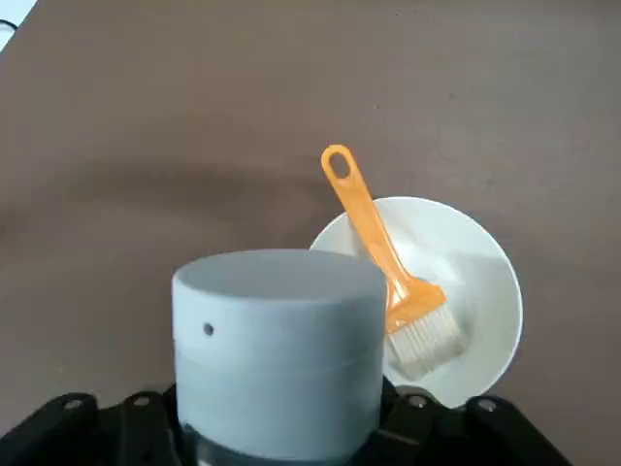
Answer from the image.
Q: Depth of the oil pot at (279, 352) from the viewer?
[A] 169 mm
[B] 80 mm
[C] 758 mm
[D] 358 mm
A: B
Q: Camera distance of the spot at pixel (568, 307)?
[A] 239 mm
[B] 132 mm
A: A
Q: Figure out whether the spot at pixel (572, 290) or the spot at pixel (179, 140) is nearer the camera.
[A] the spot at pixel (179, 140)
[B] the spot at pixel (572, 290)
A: B
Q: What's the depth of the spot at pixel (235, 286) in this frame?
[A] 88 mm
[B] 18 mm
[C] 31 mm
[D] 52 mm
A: A
